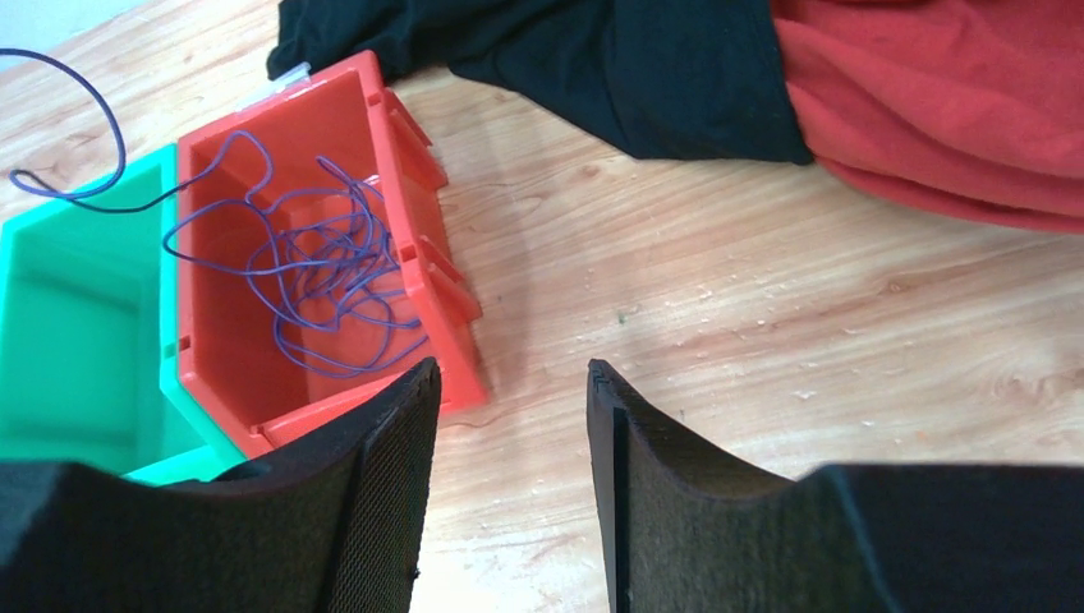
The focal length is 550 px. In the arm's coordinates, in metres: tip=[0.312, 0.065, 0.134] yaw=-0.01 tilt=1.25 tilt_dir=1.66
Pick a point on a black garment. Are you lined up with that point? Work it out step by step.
Black garment: pixel (656, 70)
Spot straight below the gripper: (598, 436)
Gap right in the picture ≈ 0.043 m
Gap up in the picture ≈ 0.158 m
Picture right, in the arm's axes = (cos(yaw), sin(yaw)) = (cos(-0.01), sin(-0.01)) = (1.000, -0.010)
Picture up, in the arm's axes = (-sin(yaw), cos(yaw)) = (0.010, 1.000)
Move = gap right × picture right + gap up × picture up = 0.043 × (1.000, -0.010) + 0.158 × (0.010, 1.000) = (0.045, 0.158) m
Target = tip + move = (0.312, 0.065) + (0.045, 0.158) = (0.357, 0.223) m
Distance to move = √(0.045² + 0.158²) = 0.164 m
Lined up (within 0.02 m)? 0.164 ≥ 0.02, so no
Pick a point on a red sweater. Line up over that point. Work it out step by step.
Red sweater: pixel (935, 83)
Spot straight below the gripper: (598, 436)
Gap right in the picture ≈ 0.129 m
Gap up in the picture ≈ 0.092 m
Picture right, in the arm's axes = (cos(yaw), sin(yaw)) = (cos(-0.01), sin(-0.01)) = (1.000, -0.010)
Picture up, in the arm's axes = (-sin(yaw), cos(yaw)) = (0.010, 1.000)
Move = gap right × picture right + gap up × picture up = 0.129 × (1.000, -0.010) + 0.092 × (0.010, 1.000) = (0.130, 0.091) m
Target = tip + move = (0.312, 0.065) + (0.130, 0.091) = (0.442, 0.156) m
Distance to move = √(0.130² + 0.091²) = 0.159 m
Lined up before the move (within 0.02 m)? 0.159 ≥ 0.02, so no
